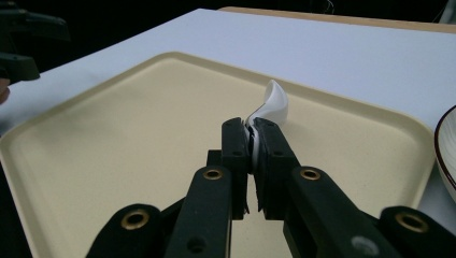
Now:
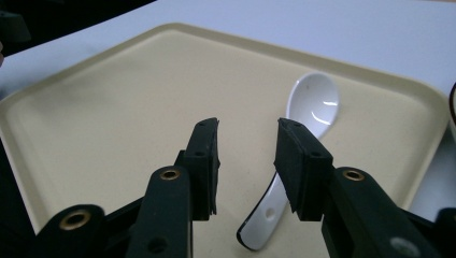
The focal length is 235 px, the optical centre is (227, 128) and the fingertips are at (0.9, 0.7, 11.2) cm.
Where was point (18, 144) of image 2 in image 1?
[22, 178]
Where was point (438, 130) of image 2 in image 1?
[426, 165]
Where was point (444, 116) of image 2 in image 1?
[432, 151]
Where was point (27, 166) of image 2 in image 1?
[30, 201]
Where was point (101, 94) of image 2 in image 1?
[104, 123]
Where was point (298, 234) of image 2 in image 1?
out of view
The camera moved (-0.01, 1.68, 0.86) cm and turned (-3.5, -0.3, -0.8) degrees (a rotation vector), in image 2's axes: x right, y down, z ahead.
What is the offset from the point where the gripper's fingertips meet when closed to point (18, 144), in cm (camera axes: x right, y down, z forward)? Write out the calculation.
Same point in image 1: (22, 178)
Lens distortion: small
With the camera's turn undone = (22, 178) rotated by (3.5, 0.3, 0.8) degrees = (26, 160)
Disparity in y = 160 - 144 = 16 px
Pixels from centre = 160 - 128 = 32 px
Depth = (focal length * move down - pixels from centre * move ahead) / disparity = (235 * 1.68 - 32 * 0.86) / 16 = (394.8 - 27.52) / 16 = 367.28 / 16 = 23.0 cm
Right of the camera ≈ -20.7 cm
Down from the camera ≈ 1.6 cm
Offset = (right, down, depth) - fingertips = (-20.7, 1.6, 23.0) - (0.9, 0.7, 11.2) = (-21.6, 0.9, 11.8) cm
Would closing now pinch that exact spot? no
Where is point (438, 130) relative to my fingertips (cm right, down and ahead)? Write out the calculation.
Same point in image 1: (426, 165)
Lens distortion: small
With the camera's turn undone = (426, 165) rotated by (3.5, 0.3, 0.8) degrees = (426, 153)
Disparity in y = 153 - 130 = 23 px
Pixels from centre = 153 - 128 = 25 px
Depth = (focal length * move down - pixels from centre * move ahead) / disparity = (235 * 1.68 - 25 * 0.86) / 23 = (394.8 - 21.5) / 23 = 373.3 / 23 = 16.2 cm
Right of the camera ≈ 14.7 cm
Down from the camera ≈ 0.1 cm
Offset = (right, down, depth) - fingertips = (14.7, 0.1, 16.2) - (0.9, 0.7, 11.2) = (13.8, -0.6, 5.0) cm
Would closing now pinch that exact spot? no
